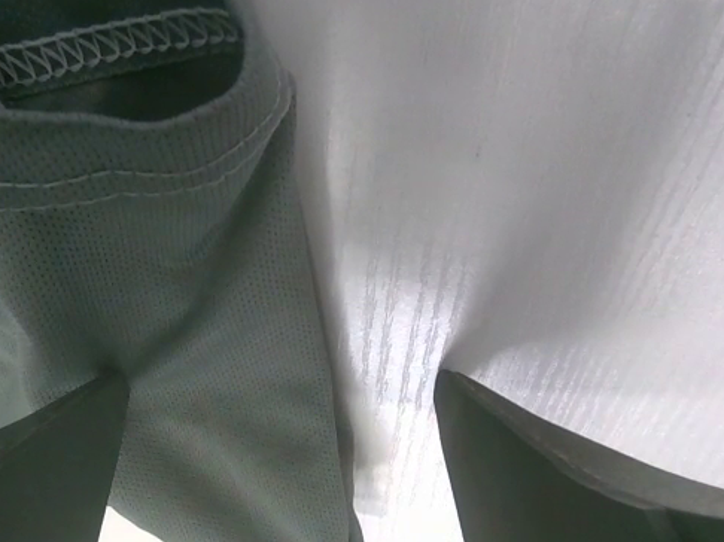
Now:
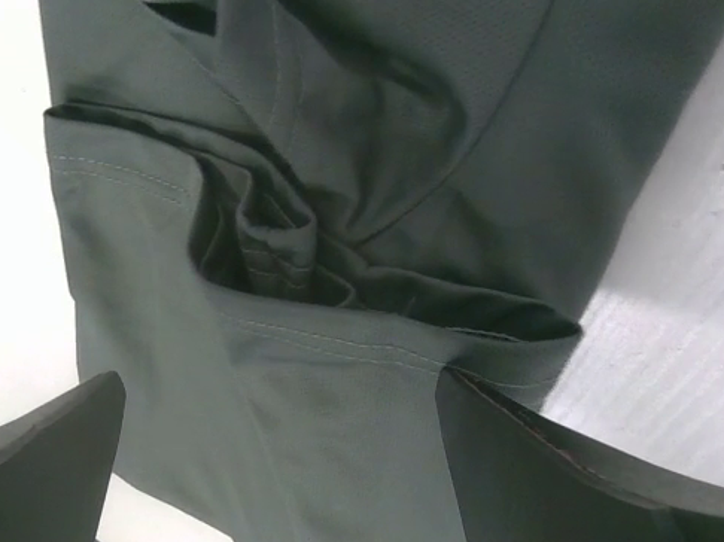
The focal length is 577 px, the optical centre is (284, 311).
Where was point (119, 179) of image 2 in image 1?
out of view
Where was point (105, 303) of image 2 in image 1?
out of view
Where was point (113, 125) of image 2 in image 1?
out of view
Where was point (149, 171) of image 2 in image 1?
out of view
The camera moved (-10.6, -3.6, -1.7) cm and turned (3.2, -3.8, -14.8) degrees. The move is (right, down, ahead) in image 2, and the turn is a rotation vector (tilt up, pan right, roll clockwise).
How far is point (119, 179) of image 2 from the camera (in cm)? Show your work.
Match in image 1: out of view, so can't triangulate
Depth: about 21.1 cm
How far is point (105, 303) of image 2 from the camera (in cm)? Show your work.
Match in image 1: out of view, so can't triangulate
Depth: about 25.1 cm
